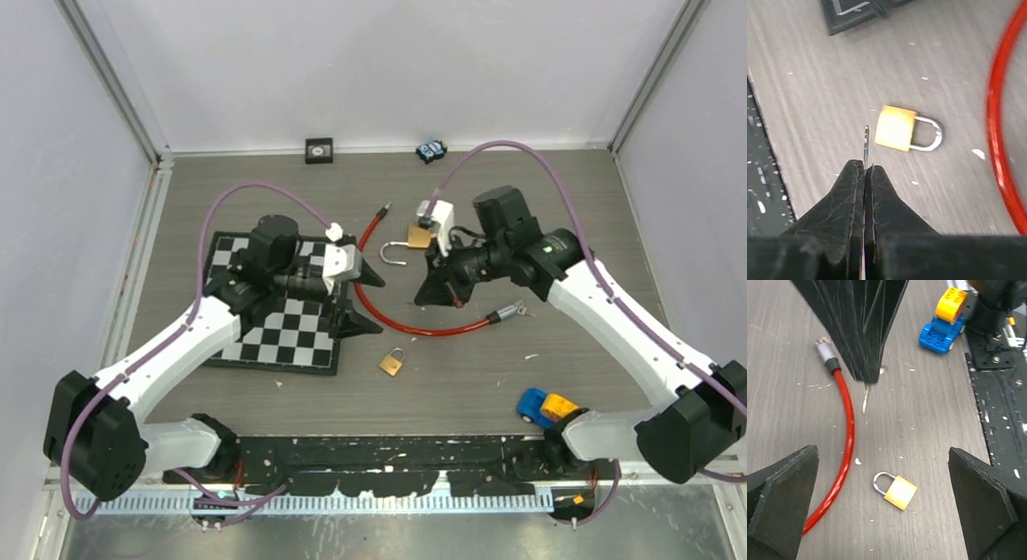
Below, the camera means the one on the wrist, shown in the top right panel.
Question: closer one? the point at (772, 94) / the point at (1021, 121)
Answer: the point at (1021, 121)

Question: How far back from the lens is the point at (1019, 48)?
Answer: 0.332 m

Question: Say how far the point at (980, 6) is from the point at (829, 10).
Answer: 0.138 m

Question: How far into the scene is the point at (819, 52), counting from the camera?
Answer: 0.390 m

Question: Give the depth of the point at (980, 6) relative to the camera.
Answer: 0.342 m

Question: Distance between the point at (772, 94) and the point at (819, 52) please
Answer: 0.068 m

